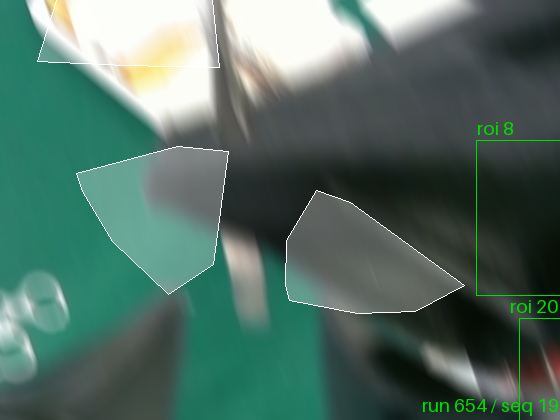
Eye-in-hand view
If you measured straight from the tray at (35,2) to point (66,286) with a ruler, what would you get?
0.220 m
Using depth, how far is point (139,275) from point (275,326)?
0.125 m
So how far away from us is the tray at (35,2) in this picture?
0.375 m
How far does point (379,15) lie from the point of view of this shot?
0.473 m
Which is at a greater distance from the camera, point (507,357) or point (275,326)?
point (275,326)
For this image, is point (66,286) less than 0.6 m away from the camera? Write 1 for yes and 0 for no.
1
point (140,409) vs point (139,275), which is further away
point (139,275)
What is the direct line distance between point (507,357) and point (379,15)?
0.438 m
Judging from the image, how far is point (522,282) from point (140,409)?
0.077 m
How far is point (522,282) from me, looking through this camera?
0.086 m
